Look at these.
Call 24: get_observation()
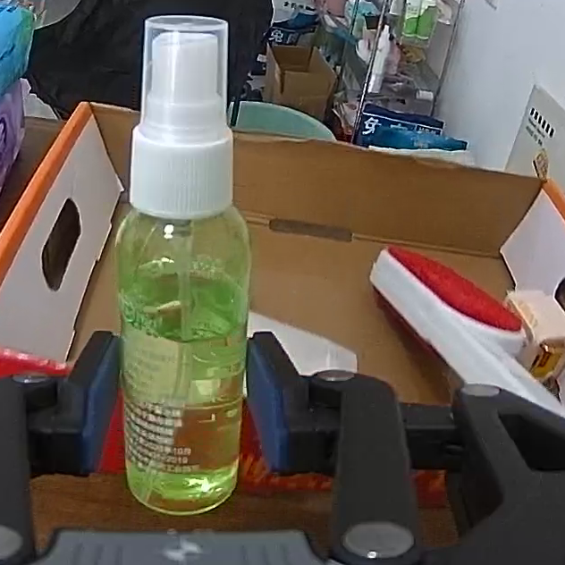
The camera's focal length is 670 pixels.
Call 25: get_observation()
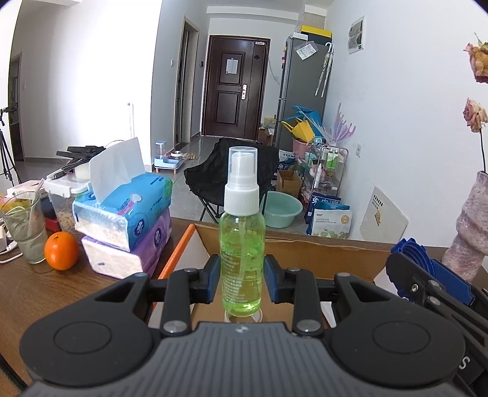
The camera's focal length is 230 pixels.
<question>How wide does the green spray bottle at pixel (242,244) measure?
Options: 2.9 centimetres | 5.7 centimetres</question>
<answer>2.9 centimetres</answer>
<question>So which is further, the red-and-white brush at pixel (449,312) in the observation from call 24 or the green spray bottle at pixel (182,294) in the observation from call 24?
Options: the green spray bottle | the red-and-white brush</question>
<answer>the red-and-white brush</answer>
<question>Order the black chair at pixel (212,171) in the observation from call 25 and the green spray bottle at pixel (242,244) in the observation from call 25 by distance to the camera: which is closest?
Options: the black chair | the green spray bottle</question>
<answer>the green spray bottle</answer>
